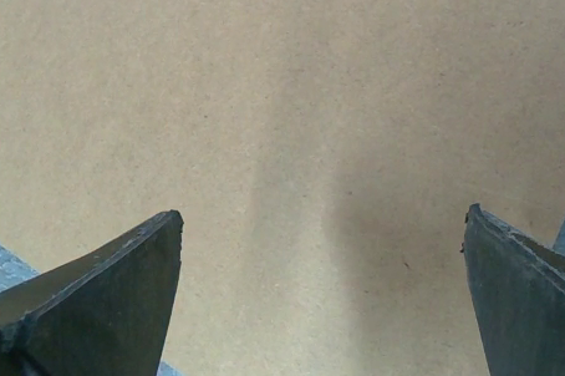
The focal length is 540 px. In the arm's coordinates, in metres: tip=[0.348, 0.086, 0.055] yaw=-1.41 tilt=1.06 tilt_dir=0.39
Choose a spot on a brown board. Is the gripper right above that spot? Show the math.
Brown board: pixel (298, 50)
Where the gripper would land: (369, 223)
Offset right in the picture: about -0.029 m
Offset up in the picture: about 0.066 m
Picture right, in the arm's axes = (cos(yaw), sin(yaw)) = (cos(-1.41), sin(-1.41)) = (0.160, -0.987)
Picture up, in the arm's axes = (-sin(yaw), cos(yaw)) = (0.987, 0.160)
Move = offset right * picture right + offset up * picture up = -0.029 * (0.160, -0.987) + 0.066 * (0.987, 0.160) = (0.061, 0.039) m
Goal = tip + move = (0.348, 0.086) + (0.061, 0.039) = (0.409, 0.125) m
Length of the move = sqrt(0.061^2 + 0.039^2) = 0.072 m
Lined up (within 0.02 m)? 0.072 >= 0.02, so no
